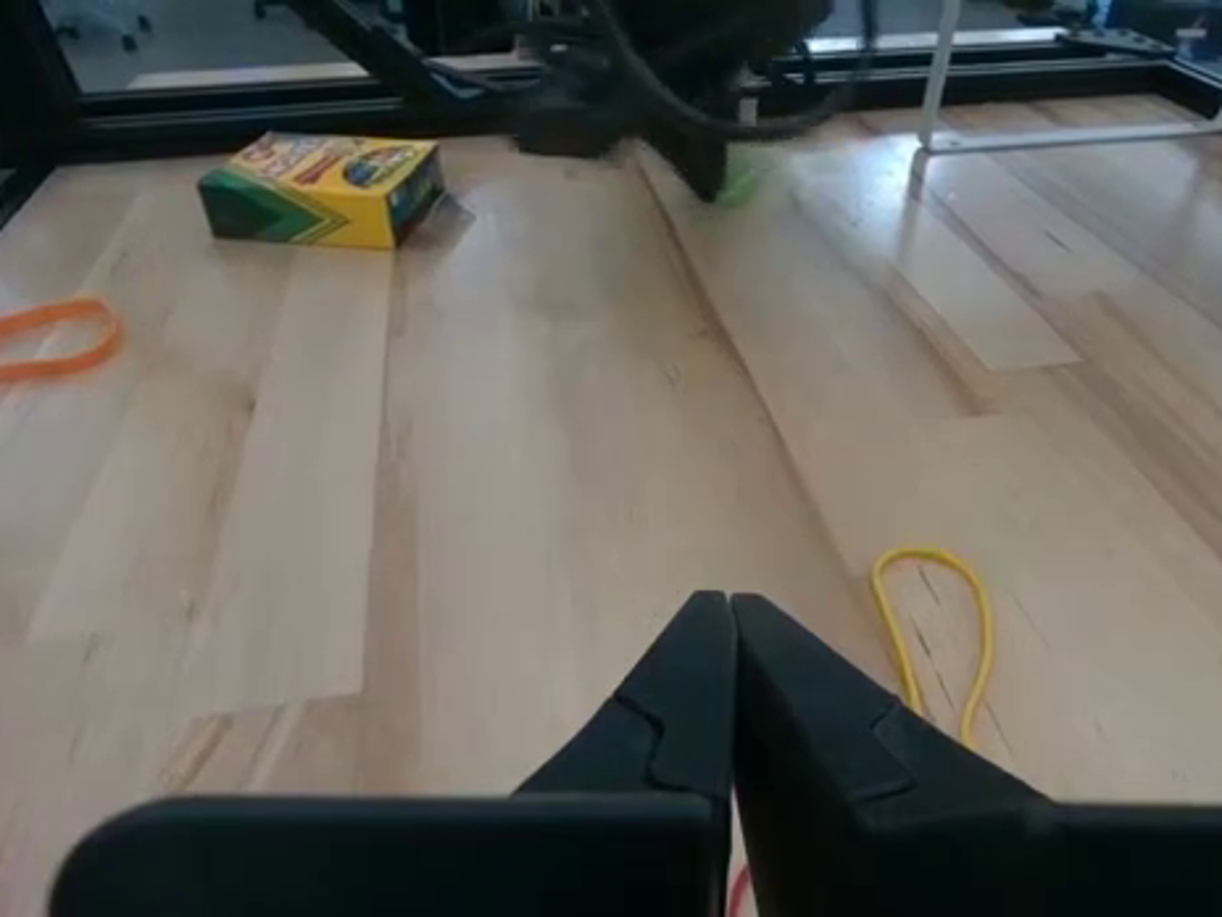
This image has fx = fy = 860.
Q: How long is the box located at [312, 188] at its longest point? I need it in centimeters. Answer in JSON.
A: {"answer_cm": 11.2}
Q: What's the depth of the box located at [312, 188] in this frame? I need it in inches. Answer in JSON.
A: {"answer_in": 15.8}
